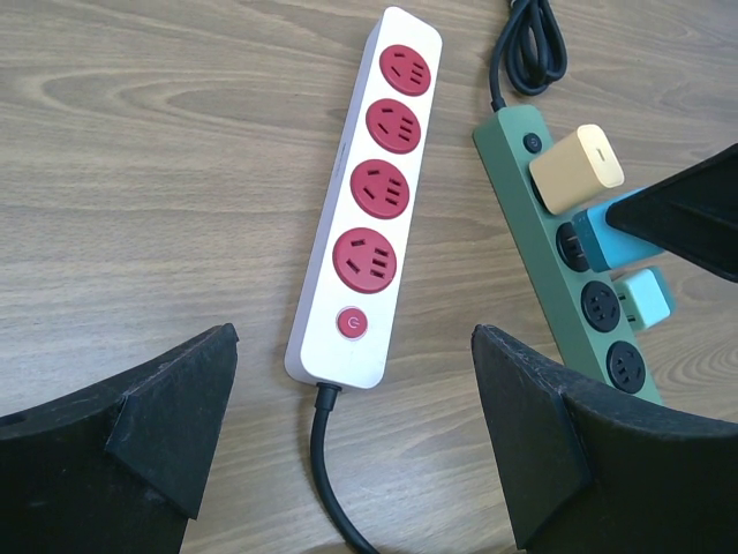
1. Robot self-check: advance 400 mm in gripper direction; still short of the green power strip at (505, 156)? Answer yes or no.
no
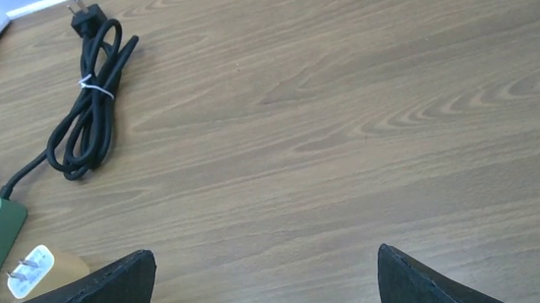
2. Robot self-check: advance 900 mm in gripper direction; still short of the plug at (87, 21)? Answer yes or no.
no
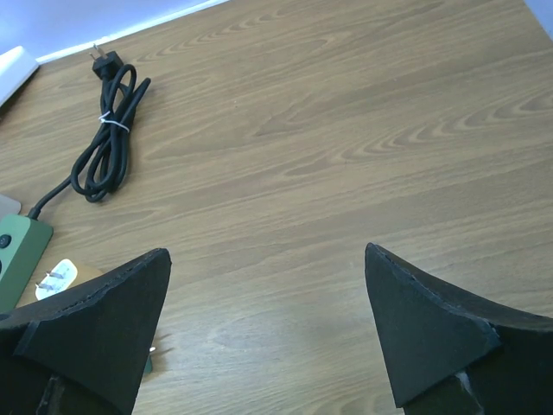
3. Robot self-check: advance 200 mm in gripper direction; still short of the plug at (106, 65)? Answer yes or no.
yes
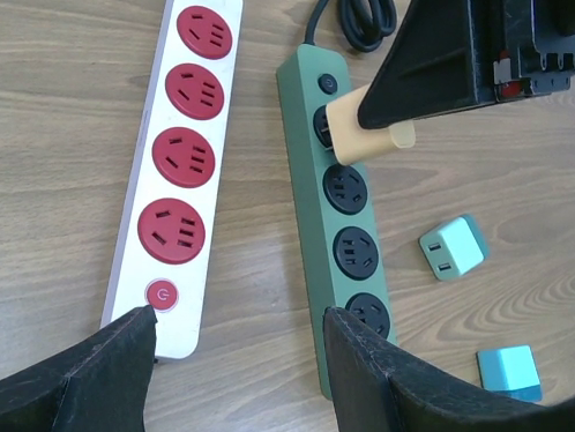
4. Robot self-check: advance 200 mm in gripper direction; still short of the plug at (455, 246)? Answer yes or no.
no
